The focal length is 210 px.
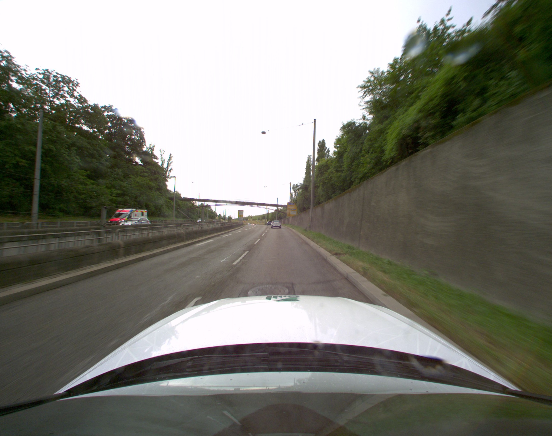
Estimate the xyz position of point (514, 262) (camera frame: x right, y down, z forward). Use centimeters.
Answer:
(322, 61, 284)

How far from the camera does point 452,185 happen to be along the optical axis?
410 centimetres

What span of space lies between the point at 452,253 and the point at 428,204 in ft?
4.10

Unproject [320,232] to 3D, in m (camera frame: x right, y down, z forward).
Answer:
(3.07, 1.14, 15.62)

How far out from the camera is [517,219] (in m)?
2.89

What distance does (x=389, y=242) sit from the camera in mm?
6110

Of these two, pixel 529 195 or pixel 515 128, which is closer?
pixel 529 195

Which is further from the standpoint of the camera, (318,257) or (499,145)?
(318,257)

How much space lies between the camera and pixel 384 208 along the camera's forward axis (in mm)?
6661

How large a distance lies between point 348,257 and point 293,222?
36905 mm

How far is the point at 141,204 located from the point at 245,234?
3006cm

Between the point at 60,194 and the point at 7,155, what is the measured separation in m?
6.12

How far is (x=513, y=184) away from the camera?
297 cm

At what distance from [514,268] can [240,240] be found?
1366 cm

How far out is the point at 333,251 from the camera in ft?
26.1

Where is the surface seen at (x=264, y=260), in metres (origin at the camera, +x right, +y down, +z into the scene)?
(-0.57, 1.60, 7.70)

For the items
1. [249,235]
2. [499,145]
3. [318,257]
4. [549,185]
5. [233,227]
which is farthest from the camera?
[233,227]

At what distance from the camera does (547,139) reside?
2650mm

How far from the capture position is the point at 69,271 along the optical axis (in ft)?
17.9

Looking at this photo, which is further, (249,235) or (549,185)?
(249,235)

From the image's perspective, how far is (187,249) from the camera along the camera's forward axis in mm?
10276

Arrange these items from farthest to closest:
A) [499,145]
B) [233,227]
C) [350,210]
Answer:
1. [233,227]
2. [350,210]
3. [499,145]

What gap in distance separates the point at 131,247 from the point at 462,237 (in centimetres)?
994
